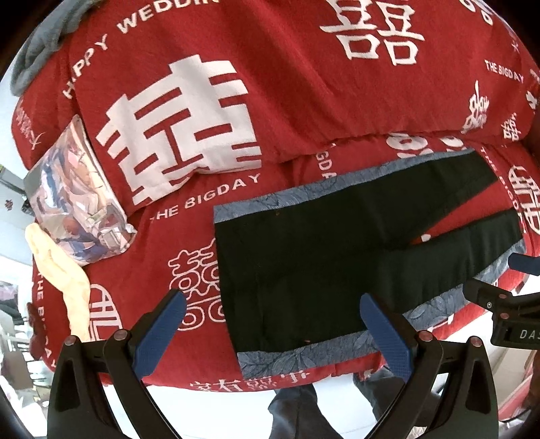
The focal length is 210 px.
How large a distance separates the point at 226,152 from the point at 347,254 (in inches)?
12.62

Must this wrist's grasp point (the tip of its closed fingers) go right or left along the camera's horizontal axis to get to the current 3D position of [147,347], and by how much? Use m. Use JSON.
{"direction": "left", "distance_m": 0.053}

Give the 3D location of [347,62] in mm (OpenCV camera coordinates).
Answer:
(153, -338, 298)

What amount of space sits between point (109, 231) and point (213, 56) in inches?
18.37

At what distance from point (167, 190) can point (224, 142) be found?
19.5cm

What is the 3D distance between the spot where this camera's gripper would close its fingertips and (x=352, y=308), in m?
0.265

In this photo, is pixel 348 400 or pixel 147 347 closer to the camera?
pixel 147 347

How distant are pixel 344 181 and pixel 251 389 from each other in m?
0.507

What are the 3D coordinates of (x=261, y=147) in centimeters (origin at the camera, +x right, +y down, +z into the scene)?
(-2.2, -17.6, 42.3)

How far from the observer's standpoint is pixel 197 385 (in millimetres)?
362

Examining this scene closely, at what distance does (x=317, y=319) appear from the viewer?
13.26 inches

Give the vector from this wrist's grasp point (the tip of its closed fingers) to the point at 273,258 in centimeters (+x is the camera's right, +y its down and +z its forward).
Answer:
(0.3, 1.7, 25.3)

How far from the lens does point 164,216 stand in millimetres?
482

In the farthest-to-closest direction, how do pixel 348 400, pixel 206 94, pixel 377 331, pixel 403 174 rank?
pixel 348 400 > pixel 403 174 > pixel 206 94 > pixel 377 331

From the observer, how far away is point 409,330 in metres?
0.069

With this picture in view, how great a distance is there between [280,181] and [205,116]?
0.232m

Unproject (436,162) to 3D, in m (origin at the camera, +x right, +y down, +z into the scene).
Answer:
(0.431, -0.178, 0.401)

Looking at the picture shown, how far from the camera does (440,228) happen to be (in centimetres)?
34.7

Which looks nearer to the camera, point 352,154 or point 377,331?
point 377,331

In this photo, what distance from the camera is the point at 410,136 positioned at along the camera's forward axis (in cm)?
45.8

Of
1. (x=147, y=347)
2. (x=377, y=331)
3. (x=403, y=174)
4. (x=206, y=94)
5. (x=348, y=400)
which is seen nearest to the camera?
(x=147, y=347)

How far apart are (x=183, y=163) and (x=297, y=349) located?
441 mm

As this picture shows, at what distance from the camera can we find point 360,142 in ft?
1.573

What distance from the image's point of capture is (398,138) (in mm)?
466

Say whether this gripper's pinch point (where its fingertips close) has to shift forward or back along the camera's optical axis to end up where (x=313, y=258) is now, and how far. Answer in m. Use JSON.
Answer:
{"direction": "forward", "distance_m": 0.243}

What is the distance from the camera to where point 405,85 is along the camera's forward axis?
31.3cm

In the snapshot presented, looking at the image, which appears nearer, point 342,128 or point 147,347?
point 147,347
